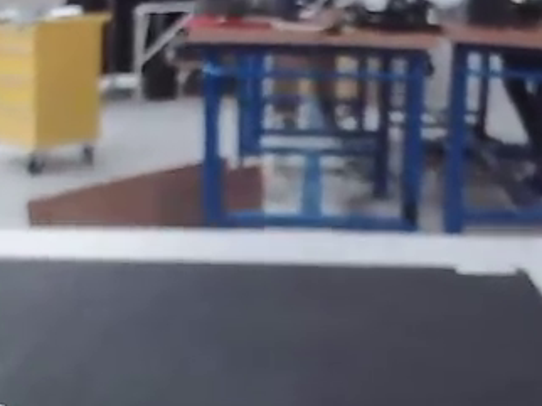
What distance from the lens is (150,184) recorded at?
3041 millimetres

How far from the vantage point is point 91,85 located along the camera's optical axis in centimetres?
423.9

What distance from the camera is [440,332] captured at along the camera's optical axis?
2.600 ft

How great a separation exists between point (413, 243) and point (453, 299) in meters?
0.206

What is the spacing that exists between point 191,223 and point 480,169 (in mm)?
1503

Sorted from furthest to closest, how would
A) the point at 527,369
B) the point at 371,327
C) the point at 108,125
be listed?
the point at 108,125
the point at 371,327
the point at 527,369

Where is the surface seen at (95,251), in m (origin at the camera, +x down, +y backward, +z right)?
(0.052, -1.033, -0.200)

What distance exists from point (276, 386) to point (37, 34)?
3559 mm

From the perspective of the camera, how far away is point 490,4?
269.2cm

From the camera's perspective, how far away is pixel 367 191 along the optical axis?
3.948m

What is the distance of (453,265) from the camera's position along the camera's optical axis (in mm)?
999

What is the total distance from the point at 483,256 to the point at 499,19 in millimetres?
1846

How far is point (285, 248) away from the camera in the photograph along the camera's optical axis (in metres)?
1.050

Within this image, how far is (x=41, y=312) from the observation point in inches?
32.66

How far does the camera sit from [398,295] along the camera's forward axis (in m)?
0.889

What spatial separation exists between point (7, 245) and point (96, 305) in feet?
0.859

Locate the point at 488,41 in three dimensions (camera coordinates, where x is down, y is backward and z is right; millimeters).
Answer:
(-470, -2555, 611)

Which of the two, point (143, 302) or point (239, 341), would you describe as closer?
point (239, 341)

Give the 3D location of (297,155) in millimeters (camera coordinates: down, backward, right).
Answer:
(-213, -4204, 116)

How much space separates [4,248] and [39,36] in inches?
123.18

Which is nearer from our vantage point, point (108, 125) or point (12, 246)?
point (12, 246)

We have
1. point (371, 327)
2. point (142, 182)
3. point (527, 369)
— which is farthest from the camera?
point (142, 182)

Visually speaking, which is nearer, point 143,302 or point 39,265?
point 143,302
